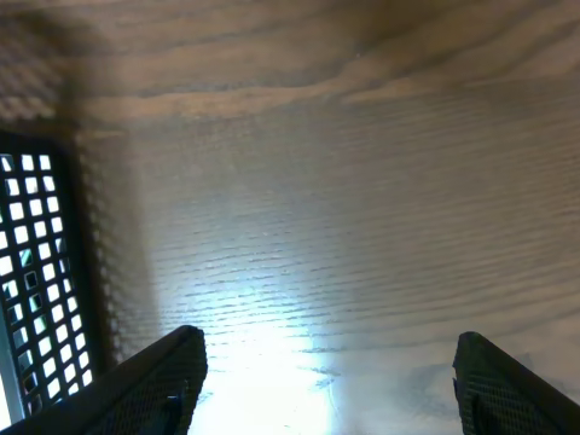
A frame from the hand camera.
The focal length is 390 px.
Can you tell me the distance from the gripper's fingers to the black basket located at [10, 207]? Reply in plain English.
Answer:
Right now, the black basket located at [10, 207] is 18.9 centimeters from the gripper tips.
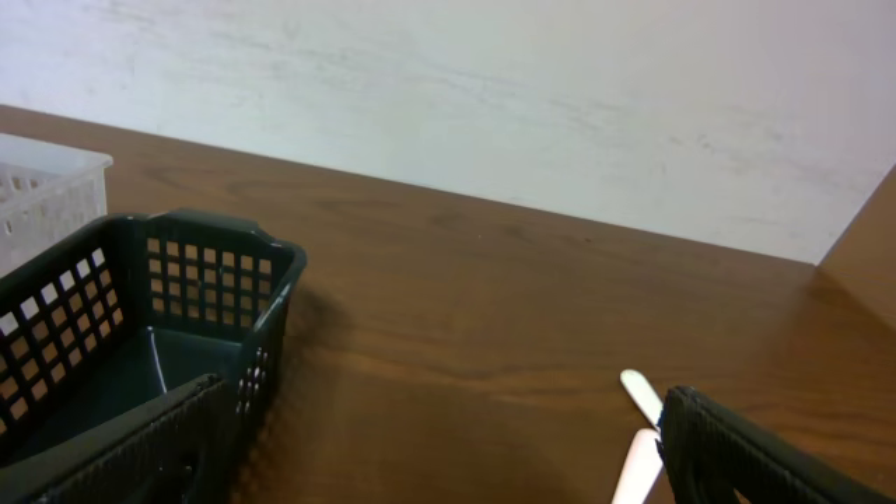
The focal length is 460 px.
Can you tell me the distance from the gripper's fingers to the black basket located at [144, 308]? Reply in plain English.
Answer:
Right now, the black basket located at [144, 308] is 28.9 centimeters from the gripper tips.
